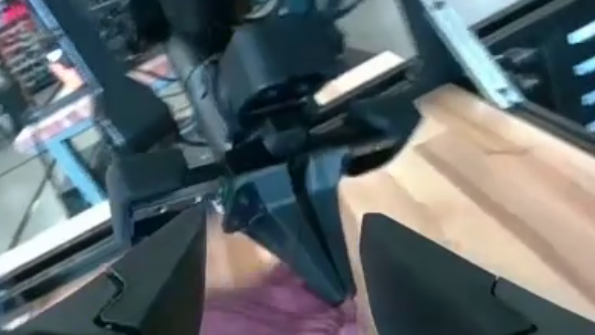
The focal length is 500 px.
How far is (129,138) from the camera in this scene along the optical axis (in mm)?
360

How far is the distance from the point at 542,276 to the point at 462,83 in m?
0.302

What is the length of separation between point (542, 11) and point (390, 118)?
16.50 inches

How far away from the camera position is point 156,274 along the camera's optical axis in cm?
7.2

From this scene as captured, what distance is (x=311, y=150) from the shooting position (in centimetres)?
28.1

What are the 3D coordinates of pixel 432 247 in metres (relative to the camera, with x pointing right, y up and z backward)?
(0.024, -0.014, -0.091)

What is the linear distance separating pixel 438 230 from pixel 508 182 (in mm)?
73

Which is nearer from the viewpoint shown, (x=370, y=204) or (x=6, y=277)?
(x=370, y=204)

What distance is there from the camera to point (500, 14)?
0.649 metres

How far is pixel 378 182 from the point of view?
20.04 inches

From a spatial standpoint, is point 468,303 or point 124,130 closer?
point 468,303

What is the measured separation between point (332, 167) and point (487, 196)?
0.204 meters

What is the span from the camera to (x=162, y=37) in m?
0.293

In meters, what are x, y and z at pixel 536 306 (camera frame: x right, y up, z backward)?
(0.032, -0.019, -0.071)

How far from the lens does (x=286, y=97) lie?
25.7cm

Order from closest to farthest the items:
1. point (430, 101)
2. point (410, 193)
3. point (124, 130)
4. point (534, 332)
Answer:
1. point (534, 332)
2. point (124, 130)
3. point (410, 193)
4. point (430, 101)

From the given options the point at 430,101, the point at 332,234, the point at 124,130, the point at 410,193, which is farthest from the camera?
the point at 430,101

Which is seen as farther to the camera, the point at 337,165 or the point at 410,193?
the point at 410,193

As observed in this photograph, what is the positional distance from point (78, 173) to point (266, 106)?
60.33 inches

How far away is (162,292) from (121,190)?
192 millimetres

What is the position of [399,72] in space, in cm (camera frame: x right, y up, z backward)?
(12.8, 12.0, -63.8)

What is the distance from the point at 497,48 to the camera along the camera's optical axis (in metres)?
0.610

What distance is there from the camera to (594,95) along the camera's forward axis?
2.143ft
